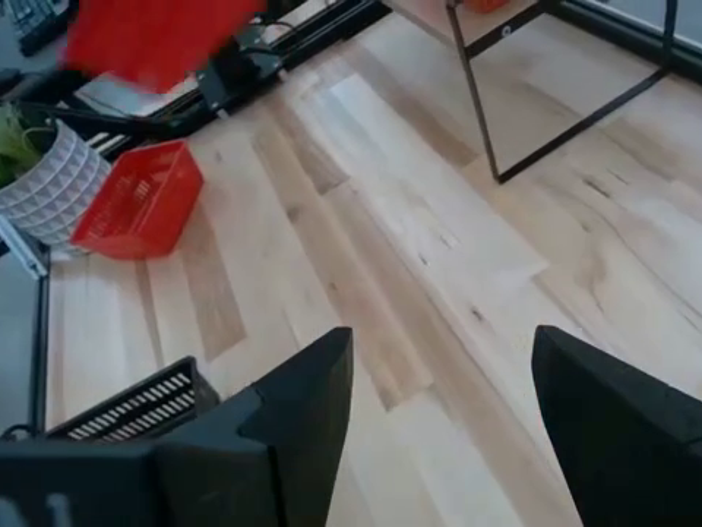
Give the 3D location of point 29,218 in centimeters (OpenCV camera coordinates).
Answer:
(-38.1, -5.3, 60.8)

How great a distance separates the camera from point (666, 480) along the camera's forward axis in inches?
2.24

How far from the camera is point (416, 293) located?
1.368 feet

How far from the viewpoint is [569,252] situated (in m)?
0.376

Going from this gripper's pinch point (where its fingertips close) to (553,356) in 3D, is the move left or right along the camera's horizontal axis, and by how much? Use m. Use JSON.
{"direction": "right", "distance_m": 0.018}

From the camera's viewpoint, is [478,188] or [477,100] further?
[478,188]

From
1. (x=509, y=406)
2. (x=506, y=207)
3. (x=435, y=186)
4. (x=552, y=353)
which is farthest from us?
(x=435, y=186)

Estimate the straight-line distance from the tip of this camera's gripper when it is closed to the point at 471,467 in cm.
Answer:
25.0

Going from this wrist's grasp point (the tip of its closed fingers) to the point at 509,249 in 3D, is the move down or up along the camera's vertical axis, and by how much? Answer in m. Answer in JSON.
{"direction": "up", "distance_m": 0.031}

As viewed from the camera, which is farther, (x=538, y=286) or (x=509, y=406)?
(x=538, y=286)

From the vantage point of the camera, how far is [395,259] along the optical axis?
0.447 meters

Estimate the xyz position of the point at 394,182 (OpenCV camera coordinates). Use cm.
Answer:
(4.7, -8.6, 50.7)

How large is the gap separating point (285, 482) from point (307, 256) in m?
0.435

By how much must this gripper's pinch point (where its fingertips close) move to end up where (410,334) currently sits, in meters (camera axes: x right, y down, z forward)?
(0.029, 0.040, 0.289)

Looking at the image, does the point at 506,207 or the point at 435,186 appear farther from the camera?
the point at 435,186

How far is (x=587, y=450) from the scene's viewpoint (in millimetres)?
78

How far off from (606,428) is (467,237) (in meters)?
0.366

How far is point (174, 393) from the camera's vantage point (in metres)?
0.427

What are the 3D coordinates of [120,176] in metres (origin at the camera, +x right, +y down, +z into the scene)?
(-0.296, -0.113, 0.648)

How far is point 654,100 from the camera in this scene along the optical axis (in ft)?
1.390

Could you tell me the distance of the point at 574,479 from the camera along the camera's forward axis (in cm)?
8.3

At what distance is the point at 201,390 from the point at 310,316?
112 millimetres

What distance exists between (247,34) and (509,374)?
2.178 ft

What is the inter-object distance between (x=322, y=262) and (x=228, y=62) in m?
0.395

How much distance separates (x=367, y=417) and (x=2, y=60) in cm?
107.6

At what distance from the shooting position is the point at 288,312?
18.31 inches

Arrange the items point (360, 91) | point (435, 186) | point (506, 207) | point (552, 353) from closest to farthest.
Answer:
point (552, 353) → point (506, 207) → point (435, 186) → point (360, 91)
